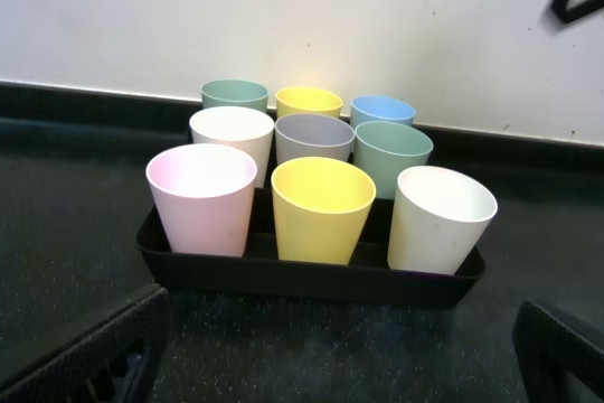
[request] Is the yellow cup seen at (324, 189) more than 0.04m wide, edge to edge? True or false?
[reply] True.
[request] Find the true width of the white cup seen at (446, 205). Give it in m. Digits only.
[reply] 0.067
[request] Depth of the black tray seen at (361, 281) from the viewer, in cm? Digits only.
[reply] 27.6
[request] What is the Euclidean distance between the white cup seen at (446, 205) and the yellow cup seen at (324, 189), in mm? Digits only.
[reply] 103
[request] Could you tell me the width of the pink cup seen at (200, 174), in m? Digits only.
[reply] 0.067
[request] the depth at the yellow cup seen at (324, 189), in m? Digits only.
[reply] 0.306
